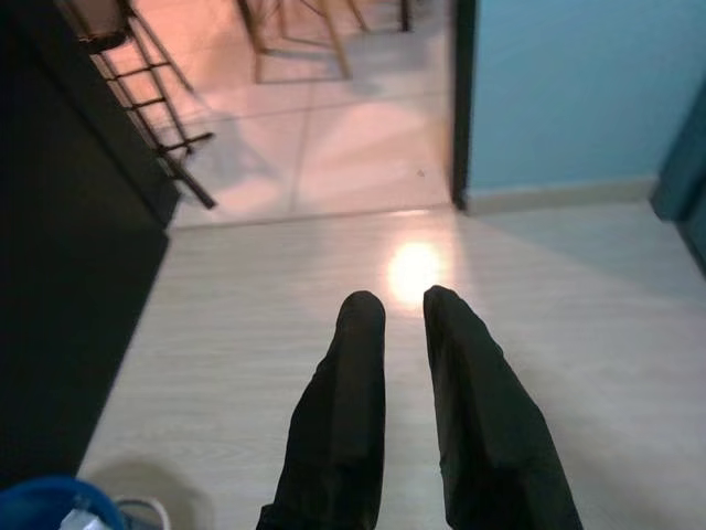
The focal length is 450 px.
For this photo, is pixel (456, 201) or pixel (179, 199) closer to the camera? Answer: pixel (456, 201)
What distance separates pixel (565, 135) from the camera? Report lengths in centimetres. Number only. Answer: 90.4
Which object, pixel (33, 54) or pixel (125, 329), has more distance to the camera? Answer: pixel (125, 329)
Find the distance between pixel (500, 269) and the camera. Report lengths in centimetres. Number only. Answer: 98.4
